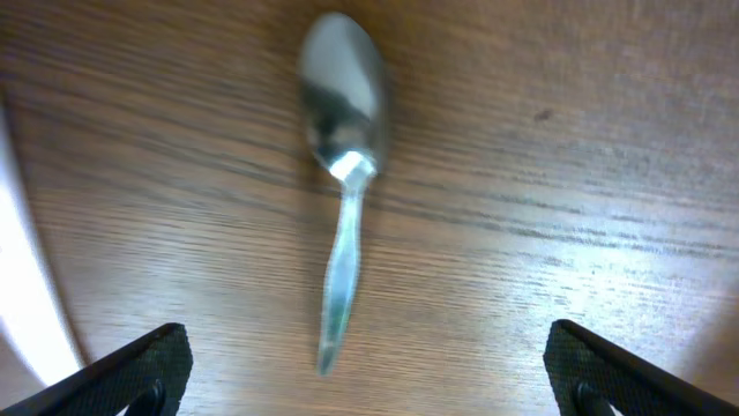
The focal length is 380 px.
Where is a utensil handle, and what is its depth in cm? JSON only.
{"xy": [342, 272], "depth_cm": 13.7}
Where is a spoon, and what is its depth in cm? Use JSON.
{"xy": [342, 73], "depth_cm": 10.1}
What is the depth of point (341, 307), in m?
0.14
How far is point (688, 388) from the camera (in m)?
0.06
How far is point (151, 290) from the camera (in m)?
0.14
